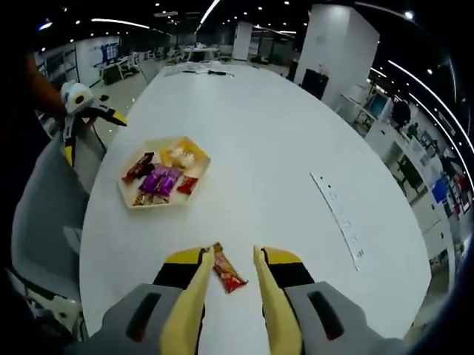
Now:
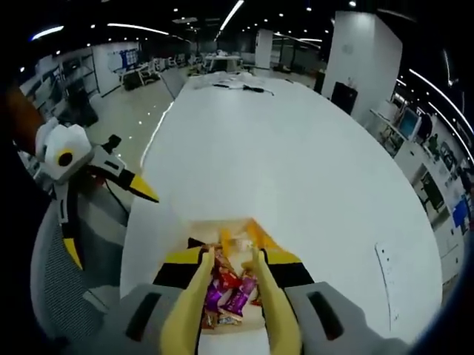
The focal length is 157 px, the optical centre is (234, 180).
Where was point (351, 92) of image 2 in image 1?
[321, 78]
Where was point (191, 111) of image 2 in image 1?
[160, 90]
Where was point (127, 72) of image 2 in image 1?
[107, 66]
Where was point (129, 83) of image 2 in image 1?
[108, 77]
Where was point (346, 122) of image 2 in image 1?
[302, 96]
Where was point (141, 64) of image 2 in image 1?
[121, 58]
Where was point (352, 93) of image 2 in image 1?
[323, 79]
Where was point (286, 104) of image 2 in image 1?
[243, 82]
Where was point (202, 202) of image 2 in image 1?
[156, 137]
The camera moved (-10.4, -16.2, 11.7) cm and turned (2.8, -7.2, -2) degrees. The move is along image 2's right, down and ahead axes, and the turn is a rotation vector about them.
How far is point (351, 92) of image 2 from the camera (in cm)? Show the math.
Same point in image 1: (321, 78)
Lens distortion: too large to triangulate
Estimated depth ≈ 162.1 cm
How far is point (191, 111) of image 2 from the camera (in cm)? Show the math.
Same point in image 1: (160, 90)
Lens distortion: too large to triangulate
Estimated depth ≈ 63.8 cm
